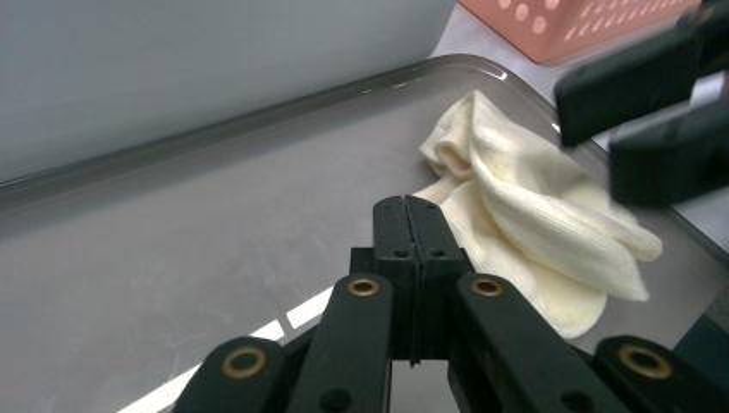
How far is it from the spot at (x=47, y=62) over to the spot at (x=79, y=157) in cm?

4.2

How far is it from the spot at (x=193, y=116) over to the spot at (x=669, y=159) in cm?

16.2

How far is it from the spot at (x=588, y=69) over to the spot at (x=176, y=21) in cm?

13.4

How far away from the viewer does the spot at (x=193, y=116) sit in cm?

15.7

